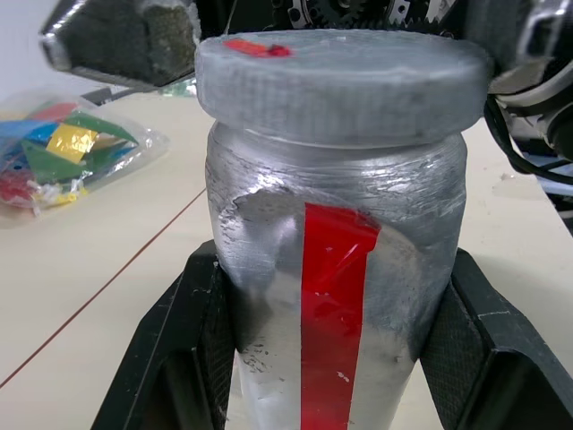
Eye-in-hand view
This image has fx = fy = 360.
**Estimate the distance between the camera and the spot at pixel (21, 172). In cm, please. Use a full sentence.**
Looking through the camera, the spot at pixel (21, 172) is about 32.7 centimeters away.

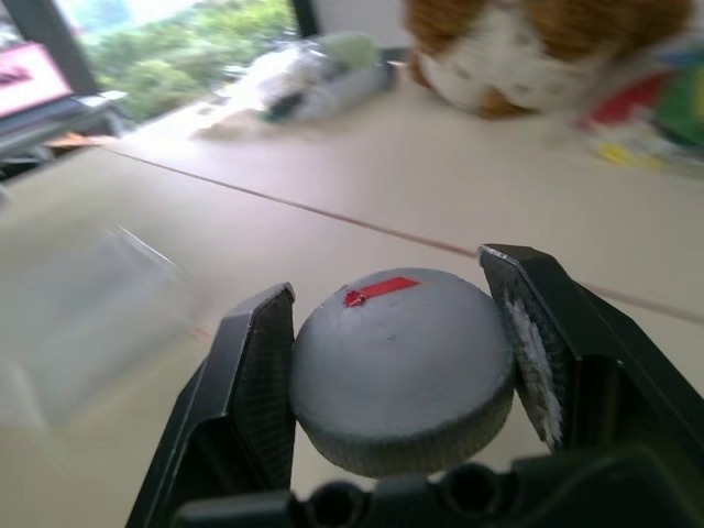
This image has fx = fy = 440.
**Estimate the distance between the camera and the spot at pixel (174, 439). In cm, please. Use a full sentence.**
Looking through the camera, the spot at pixel (174, 439) is about 6.1 centimeters away.

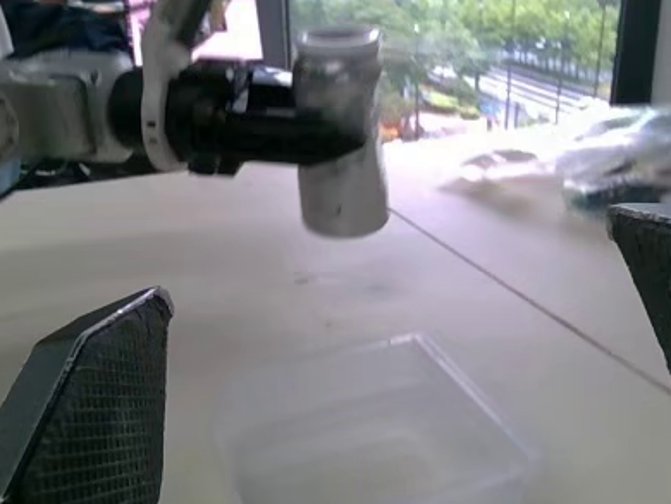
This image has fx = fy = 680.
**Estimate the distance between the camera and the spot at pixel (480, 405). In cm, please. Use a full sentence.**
Looking through the camera, the spot at pixel (480, 405) is about 33.1 centimeters away.

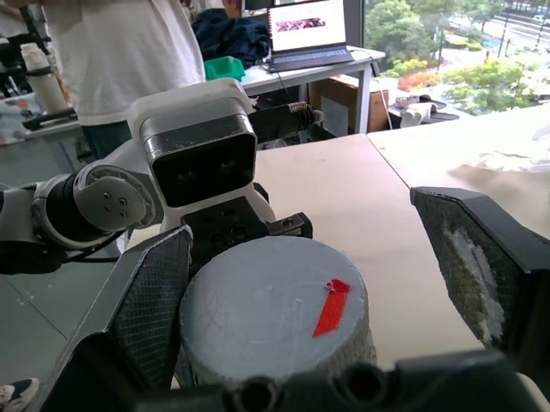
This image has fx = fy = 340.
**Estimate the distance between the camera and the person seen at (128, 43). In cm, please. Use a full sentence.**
Looking through the camera, the person seen at (128, 43) is about 91.6 centimeters away.

